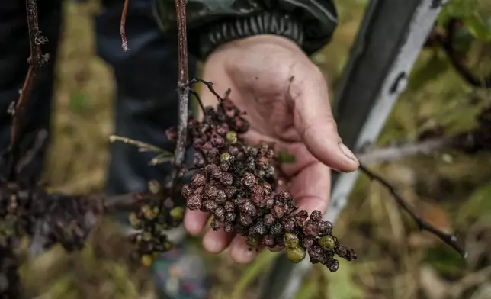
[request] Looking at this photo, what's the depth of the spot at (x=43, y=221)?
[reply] 65.1 centimetres
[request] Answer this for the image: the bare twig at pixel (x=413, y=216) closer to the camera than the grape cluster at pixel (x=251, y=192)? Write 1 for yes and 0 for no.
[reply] 0
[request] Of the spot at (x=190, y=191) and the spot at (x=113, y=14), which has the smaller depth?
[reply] the spot at (x=190, y=191)
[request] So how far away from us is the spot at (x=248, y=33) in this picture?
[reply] 66.6 centimetres
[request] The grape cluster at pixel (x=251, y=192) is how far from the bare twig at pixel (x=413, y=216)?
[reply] 19.7 centimetres
